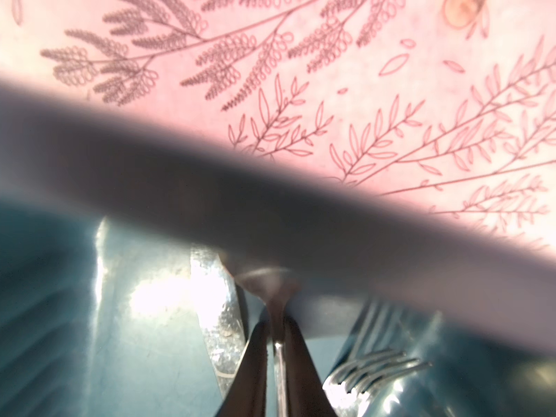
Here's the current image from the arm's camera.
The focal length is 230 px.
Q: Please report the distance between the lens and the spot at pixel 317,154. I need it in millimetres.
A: 77 millimetres.
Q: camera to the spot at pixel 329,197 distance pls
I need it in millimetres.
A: 81 millimetres.
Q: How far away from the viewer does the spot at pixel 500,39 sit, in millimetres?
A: 67 millimetres.
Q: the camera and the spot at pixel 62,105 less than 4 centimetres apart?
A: No.
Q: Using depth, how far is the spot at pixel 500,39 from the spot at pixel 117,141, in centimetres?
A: 12.0 centimetres.
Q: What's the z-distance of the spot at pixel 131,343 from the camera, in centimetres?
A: 10.1 centimetres.
